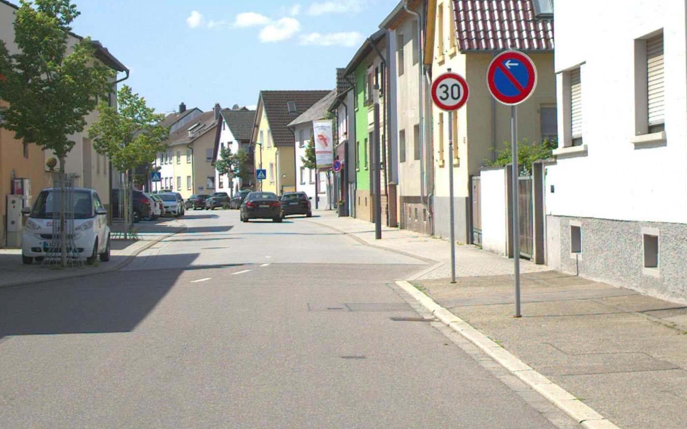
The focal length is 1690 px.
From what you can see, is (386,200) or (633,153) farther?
(386,200)

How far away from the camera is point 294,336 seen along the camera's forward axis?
17517 millimetres

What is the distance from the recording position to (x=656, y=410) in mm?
11320

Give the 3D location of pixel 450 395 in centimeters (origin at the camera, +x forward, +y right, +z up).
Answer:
(1247, 79, -133)

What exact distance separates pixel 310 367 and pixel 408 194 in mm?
49163

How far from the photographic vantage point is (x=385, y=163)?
242 feet

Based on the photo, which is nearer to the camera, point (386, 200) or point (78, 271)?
point (78, 271)

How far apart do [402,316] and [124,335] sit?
13.8 ft

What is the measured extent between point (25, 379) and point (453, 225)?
35.0 m

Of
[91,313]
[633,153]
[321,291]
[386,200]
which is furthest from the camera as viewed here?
[386,200]

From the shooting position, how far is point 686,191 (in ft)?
64.4

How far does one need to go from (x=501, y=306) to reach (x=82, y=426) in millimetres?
10779

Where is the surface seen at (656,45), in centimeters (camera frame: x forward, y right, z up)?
(2141, 397, 213)

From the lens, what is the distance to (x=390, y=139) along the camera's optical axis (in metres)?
73.6

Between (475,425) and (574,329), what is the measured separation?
6.68 m

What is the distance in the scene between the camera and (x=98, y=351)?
1591cm

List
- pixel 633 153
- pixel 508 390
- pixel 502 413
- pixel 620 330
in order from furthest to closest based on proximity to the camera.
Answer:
pixel 633 153, pixel 620 330, pixel 508 390, pixel 502 413

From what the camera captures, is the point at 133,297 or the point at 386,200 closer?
the point at 133,297

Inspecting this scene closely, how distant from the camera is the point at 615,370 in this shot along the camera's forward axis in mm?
13710

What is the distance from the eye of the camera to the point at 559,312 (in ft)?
64.3

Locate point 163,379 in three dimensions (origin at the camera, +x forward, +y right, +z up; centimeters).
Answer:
(1352, -144, -131)

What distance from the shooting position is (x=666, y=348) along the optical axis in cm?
1518

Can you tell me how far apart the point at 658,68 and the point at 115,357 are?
913 cm
